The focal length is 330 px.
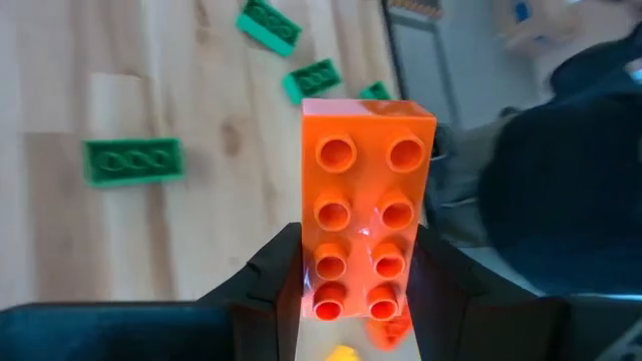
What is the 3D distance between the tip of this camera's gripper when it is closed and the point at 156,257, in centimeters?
21.2

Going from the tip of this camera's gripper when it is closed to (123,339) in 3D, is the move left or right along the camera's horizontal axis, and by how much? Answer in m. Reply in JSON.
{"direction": "left", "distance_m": 0.032}

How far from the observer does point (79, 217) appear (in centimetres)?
23.6

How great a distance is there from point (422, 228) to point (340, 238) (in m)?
0.03

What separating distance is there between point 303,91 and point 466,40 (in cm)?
225.2

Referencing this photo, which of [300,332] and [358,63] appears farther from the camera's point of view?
[358,63]

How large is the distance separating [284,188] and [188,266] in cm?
11.6

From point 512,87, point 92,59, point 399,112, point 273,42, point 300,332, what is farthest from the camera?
point 512,87

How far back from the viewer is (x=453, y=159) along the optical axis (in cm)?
47.8

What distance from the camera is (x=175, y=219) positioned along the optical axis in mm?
272

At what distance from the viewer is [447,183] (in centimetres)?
48.6

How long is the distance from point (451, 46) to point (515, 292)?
91.28 inches

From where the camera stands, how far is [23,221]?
21.9 cm

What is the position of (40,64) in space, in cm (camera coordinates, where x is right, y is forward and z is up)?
(-21.0, 23.9, 8.8)

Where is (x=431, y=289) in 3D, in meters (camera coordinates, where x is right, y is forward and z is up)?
(0.026, 0.077, -0.025)

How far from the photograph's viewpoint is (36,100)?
0.766 feet

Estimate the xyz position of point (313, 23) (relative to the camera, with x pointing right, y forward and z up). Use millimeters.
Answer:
(-12, 392, 194)

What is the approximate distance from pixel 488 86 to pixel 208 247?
2.40 meters

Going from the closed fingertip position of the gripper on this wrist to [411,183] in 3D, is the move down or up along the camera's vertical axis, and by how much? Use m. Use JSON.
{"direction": "up", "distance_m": 0.019}

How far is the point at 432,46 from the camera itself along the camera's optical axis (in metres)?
1.94

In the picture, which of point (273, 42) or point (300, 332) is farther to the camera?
point (273, 42)

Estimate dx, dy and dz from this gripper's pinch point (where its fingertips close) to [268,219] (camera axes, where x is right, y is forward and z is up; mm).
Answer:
(-64, 210, -16)

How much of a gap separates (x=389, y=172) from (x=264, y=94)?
0.28m

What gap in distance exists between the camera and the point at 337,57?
406mm

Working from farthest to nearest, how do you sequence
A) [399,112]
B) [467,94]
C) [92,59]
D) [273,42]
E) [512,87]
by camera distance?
[512,87]
[467,94]
[273,42]
[92,59]
[399,112]

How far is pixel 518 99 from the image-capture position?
2.43 m
